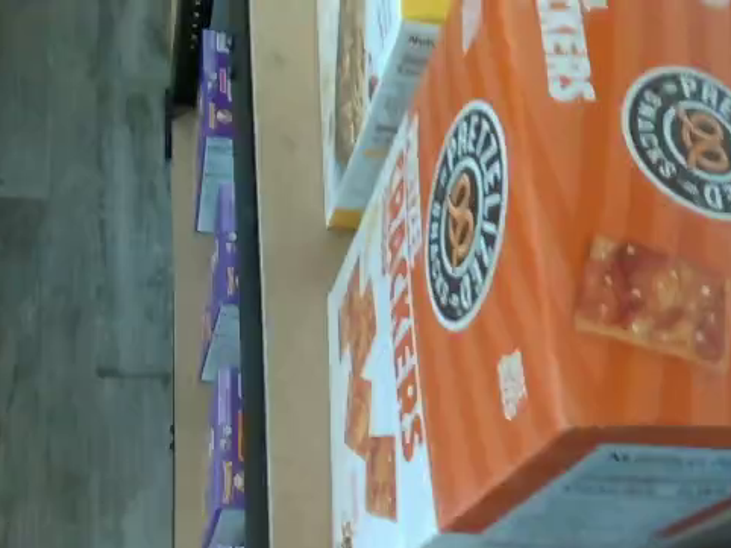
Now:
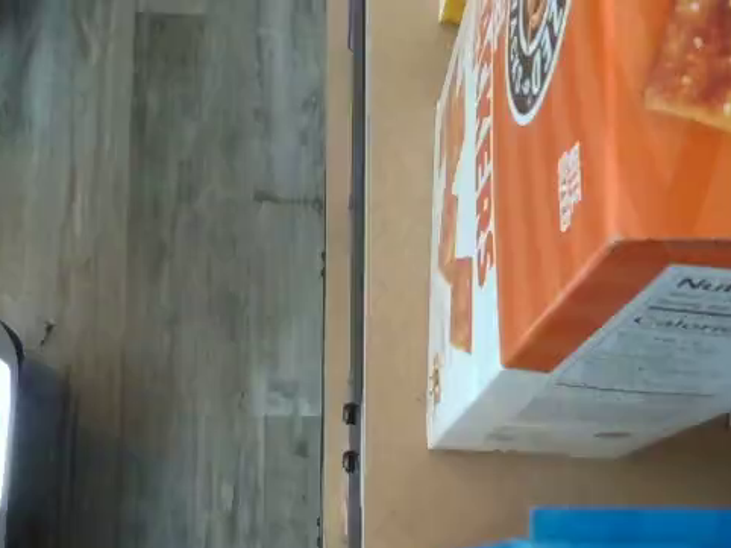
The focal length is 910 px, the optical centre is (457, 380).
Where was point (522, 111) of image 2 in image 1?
[451, 320]
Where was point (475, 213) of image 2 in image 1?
[396, 397]
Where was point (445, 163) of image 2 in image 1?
[349, 349]
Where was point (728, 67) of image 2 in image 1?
[632, 297]
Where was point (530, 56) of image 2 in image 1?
[457, 278]
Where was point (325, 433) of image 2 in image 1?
out of view
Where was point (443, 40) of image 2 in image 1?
[335, 243]
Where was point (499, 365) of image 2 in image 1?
[434, 530]
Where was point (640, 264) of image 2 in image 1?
[579, 445]
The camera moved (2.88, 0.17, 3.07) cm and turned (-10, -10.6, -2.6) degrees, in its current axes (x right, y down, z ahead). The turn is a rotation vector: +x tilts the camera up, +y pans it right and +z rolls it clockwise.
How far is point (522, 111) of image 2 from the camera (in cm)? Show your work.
In image 1: (451, 320)
Lens distortion: small
Without the rotation = (451, 320) rotated by (10, 10.6, 2.6) degrees = (630, 158)
Disparity in x = 630 - 522 = 108 px
Pixels from centre = 630 - 457 = 173 px
Depth = (focal length * move right - pixels from centre * move ahead) / disparity = (910 * 2.88 - 173 * 3.07) / 108 = (2620.8 - 531.11) / 108 = 2089.69 / 108 = 19.3 cm
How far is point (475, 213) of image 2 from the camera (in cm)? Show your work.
In image 1: (396, 397)
Lens distortion: small
Without the rotation = (396, 397) rotated by (10, 10.6, 2.6) degrees = (569, 237)
Disparity in x = 569 - 475 = 94 px
Pixels from centre = 569 - 457 = 112 px
Depth = (focal length * move right - pixels from centre * move ahead) / disparity = (910 * 2.88 - 112 * 3.07) / 94 = (2620.8 - 343.84) / 94 = 2276.96 / 94 = 24.2 cm
